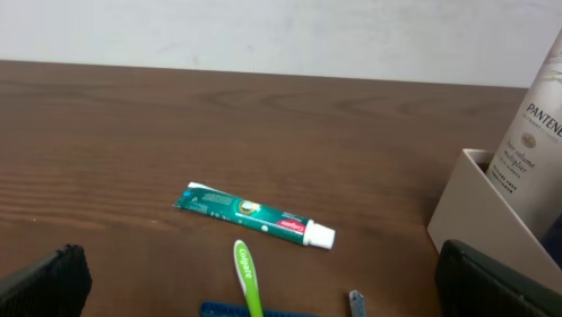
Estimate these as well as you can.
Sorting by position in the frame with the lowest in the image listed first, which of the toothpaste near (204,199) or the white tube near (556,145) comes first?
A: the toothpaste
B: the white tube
A
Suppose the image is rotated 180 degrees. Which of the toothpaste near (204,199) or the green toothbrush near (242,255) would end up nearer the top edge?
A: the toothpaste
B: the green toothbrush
B
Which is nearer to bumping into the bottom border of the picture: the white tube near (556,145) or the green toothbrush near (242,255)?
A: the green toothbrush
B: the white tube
A
